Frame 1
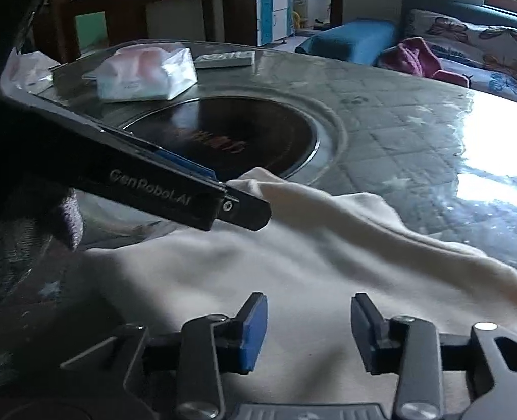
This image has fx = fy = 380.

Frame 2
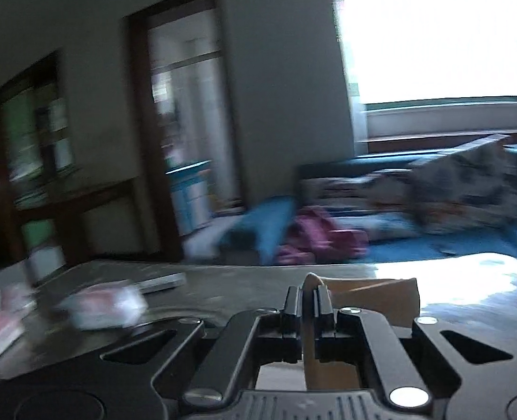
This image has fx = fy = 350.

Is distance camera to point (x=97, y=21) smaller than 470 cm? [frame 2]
Yep
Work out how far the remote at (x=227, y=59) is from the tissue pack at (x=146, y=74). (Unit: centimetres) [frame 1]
Around 18 cm
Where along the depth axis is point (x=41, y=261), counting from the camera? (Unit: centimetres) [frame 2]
Around 339 cm
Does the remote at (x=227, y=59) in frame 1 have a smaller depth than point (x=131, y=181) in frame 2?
Yep
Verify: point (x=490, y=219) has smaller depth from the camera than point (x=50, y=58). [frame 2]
Yep
